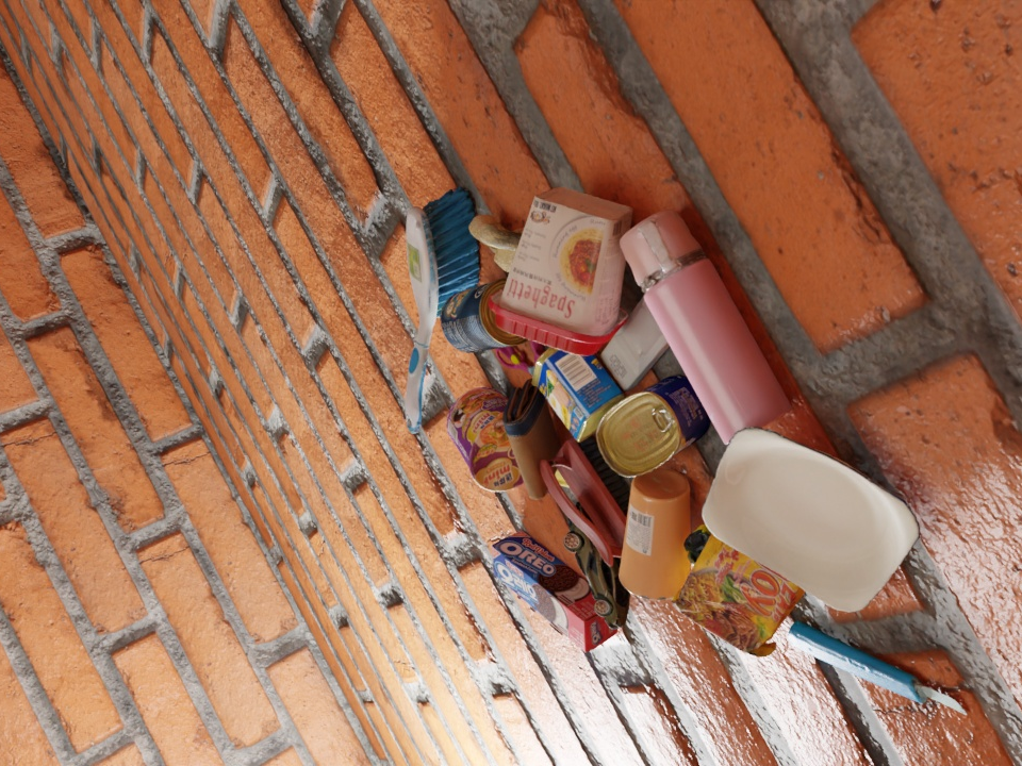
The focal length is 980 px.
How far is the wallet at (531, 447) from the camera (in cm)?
112.5
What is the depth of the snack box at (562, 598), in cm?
129.3
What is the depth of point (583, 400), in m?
0.994
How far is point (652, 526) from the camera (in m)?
0.972
